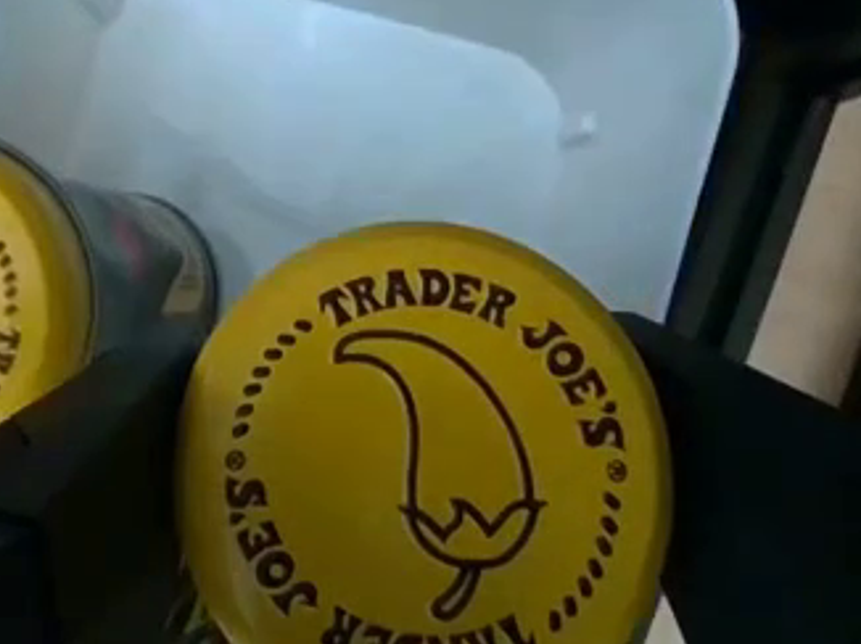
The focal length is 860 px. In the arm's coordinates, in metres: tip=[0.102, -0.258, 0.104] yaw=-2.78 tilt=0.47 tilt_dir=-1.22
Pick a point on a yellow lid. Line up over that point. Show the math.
Yellow lid: pixel (426, 452)
Spot straight below the gripper: (402, 364)
Error right in the picture: about 0.000 m
Error up in the picture: about -0.006 m
Picture right, in the arm's axes = (cos(yaw), sin(yaw)) = (cos(-2.78), sin(-2.78)) = (-0.935, -0.354)
Picture up, in the arm's axes = (-sin(yaw), cos(yaw)) = (0.354, -0.935)
Move = error right * picture right + error up * picture up = 0.000 * (-0.935, -0.354) + (-0.006) * (0.354, -0.935) = (-0.002, 0.006) m
Target = tip + move = (0.102, -0.258) + (-0.002, 0.006) = (0.100, -0.252) m
Length of the move = sqrt((-0.002)^2 + 0.006^2) = 0.006 m
Lined up before moving (within 0.02 m)? 0.006 < 0.02, so yes
